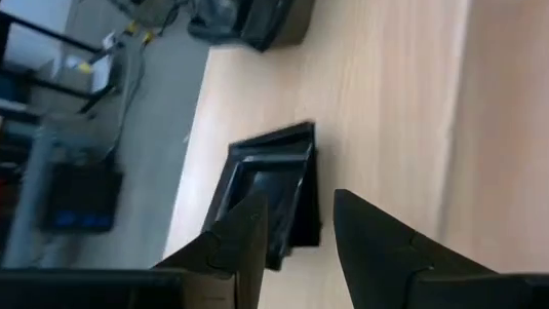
Q: Which object lies further away from the lens, point (x=146, y=22) or the glossy black square mini plate seen at (x=275, y=189)?
A: Point (x=146, y=22) is more distant.
Q: Which object lies further away from the lens, point (x=105, y=4) or point (x=82, y=220)?
A: Point (x=105, y=4) is more distant.
Q: Which object lies further away from the lens, point (x=370, y=290) or point (x=90, y=166)?
A: Point (x=90, y=166) is more distant.
Q: Which object lies further away from the lens, point (x=499, y=4) or point (x=83, y=242)?
A: Point (x=83, y=242) is more distant.
Q: In the actual world, the glossy black square mini plate seen at (x=275, y=189) is how far from point (x=146, y=22) (feet)?
A: That's roughly 8.9 feet.
Q: Estimate the true distance between point (x=105, y=4) and point (x=499, y=4). Use feet.
A: Estimated: 13.1 feet.
